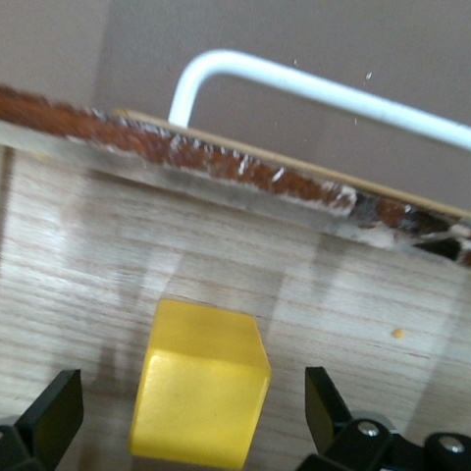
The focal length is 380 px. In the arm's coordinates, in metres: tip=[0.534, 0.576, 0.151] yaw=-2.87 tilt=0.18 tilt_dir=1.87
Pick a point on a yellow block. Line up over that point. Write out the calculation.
Yellow block: pixel (207, 370)
Going straight down, the gripper lands at: (194, 375)
Gap right in the image ≈ 0.006 m
Gap up in the image ≈ 0.016 m
Image right, in the arm's axes = (cos(yaw), sin(yaw)) = (cos(-2.87), sin(-2.87)) = (-0.963, -0.268)
Image up, in the arm's axes = (-sin(yaw), cos(yaw)) = (0.268, -0.963)
Move = gap right * image right + gap up * image up = 0.006 * (-0.963, -0.268) + 0.016 * (0.268, -0.963) = (-0.001, -0.017) m
Goal = tip + move = (0.534, 0.576) + (-0.001, -0.017) = (0.533, 0.559) m
Distance to move = sqrt((-0.001)^2 + (-0.017)^2) = 0.017 m
Lined up already (within 0.02 m)? 0.017 < 0.02, so yes
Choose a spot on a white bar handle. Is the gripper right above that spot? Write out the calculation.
White bar handle: pixel (220, 61)
Going straight down, the gripper lands at: (194, 375)
Gap right in the image ≈ 0.013 m
Gap up in the image ≈ 0.126 m
Image right, in the arm's axes = (cos(yaw), sin(yaw)) = (cos(-2.87), sin(-2.87)) = (-0.963, -0.268)
Image up, in the arm's axes = (-sin(yaw), cos(yaw)) = (0.268, -0.963)
Move = gap right * image right + gap up * image up = 0.013 * (-0.963, -0.268) + 0.126 * (0.268, -0.963) = (0.021, -0.125) m
Goal = tip + move = (0.534, 0.576) + (0.021, -0.125) = (0.555, 0.451) m
Distance to move = sqrt(0.021^2 + (-0.125)^2) = 0.127 m
Lined up (within 0.02 m)? 0.127 >= 0.02, so no
